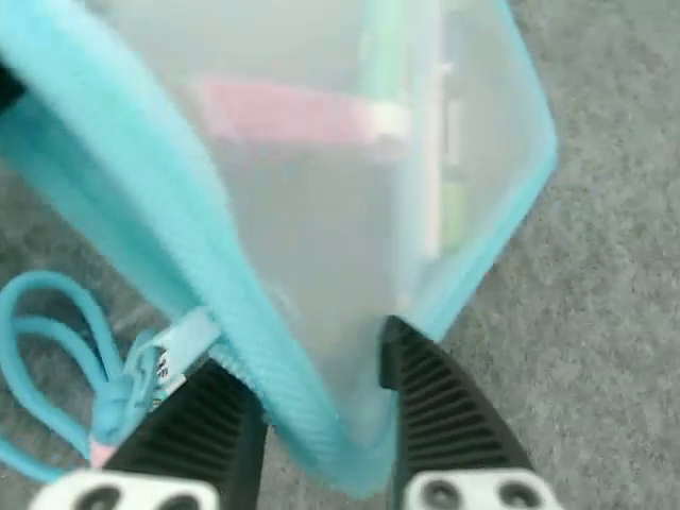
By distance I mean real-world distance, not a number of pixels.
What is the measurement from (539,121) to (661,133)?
0.300 feet

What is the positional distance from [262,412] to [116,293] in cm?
10.7

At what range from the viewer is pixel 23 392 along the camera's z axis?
17.0cm

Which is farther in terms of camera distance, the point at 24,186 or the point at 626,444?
the point at 626,444

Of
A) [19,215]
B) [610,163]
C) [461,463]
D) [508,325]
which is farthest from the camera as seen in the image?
[610,163]

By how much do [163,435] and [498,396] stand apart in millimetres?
185

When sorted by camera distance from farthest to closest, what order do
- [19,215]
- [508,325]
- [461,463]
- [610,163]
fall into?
1. [610,163]
2. [508,325]
3. [19,215]
4. [461,463]

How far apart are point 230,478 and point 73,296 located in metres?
0.131

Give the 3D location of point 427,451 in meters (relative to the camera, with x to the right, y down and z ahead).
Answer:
(0.014, 0.035, 0.085)

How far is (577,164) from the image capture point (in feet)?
0.860

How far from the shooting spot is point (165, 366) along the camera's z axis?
0.349 feet

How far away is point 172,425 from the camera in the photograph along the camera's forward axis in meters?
0.087

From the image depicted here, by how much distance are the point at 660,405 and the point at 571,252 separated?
102 millimetres

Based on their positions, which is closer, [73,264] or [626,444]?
[73,264]

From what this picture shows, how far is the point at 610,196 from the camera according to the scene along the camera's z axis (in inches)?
10.54

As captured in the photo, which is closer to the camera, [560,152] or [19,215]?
[19,215]

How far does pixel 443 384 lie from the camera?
105 mm

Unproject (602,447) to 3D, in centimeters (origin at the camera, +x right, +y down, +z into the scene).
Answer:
(13.2, 10.1, 25.1)

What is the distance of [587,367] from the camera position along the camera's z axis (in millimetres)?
253

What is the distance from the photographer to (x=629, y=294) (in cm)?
26.6

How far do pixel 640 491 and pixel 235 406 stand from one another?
259mm

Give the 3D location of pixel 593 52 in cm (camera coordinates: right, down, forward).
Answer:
(13.9, -11.6, 27.5)

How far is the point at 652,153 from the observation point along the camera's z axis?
284 mm
